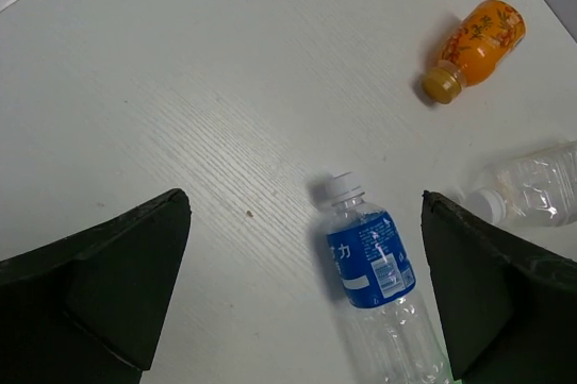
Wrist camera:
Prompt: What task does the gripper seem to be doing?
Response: Probably picking up bottles.

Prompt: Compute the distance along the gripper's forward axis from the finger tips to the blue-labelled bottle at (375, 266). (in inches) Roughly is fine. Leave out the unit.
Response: 3

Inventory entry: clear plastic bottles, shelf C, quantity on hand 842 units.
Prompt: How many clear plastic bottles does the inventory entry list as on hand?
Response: The entry lists 842 units on hand.

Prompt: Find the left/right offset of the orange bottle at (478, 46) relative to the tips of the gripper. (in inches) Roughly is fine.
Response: right by 7

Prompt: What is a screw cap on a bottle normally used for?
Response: It seals the bottle so the contents don't spill.

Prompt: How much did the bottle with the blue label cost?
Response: Can't tell from the photo.

